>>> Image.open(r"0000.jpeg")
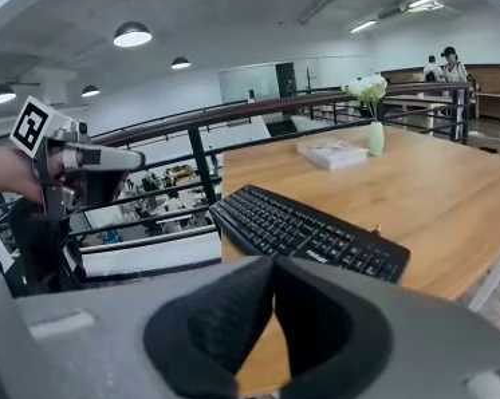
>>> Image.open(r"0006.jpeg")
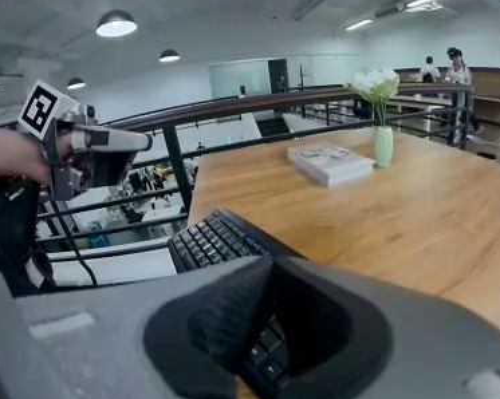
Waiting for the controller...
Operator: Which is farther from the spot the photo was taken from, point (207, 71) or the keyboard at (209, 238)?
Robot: I think point (207, 71).
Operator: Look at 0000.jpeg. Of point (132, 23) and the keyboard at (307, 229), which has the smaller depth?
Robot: the keyboard at (307, 229)
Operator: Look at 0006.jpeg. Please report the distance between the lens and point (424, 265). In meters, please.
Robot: Point (424, 265) sits about 0.25 metres away.
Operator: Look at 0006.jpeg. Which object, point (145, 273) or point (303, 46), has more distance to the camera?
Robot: Probably point (303, 46).
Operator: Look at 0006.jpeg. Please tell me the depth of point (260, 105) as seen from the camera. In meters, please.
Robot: About 0.94 metres from the camera.
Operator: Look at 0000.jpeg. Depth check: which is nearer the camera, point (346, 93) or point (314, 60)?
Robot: Pretty sure it's point (346, 93).
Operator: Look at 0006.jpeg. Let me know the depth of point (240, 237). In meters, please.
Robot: Its depth is about 0.36 metres.
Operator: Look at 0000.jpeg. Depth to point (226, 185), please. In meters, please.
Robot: Roughly 0.69 metres.
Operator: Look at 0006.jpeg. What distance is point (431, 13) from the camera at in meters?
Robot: Estimated at 2.47 metres.
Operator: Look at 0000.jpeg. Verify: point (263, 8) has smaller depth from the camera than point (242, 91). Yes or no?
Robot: Yes.
